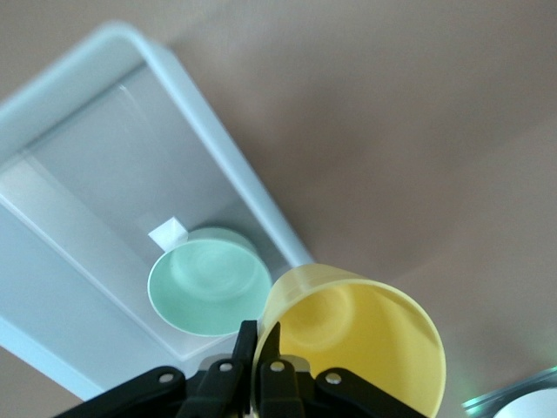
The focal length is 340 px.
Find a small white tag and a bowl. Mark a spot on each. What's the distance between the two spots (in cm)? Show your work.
Small white tag: pixel (169, 234), depth ≈ 35.2 cm
Bowl: pixel (209, 279), depth ≈ 38.1 cm
Gap in the image plane ≈ 6.3 cm
Depth gap = 38.1 - 35.2 = 2.9 cm
Total distance = sqrt(gap in the image plane^2 + depth gap^2) = sqrt(6.3^2 + 2.9^2) = 6.9 cm
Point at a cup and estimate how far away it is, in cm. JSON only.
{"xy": [365, 340], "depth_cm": 19.8}
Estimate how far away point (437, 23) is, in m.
0.282
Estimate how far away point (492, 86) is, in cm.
31.0
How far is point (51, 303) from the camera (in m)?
0.322
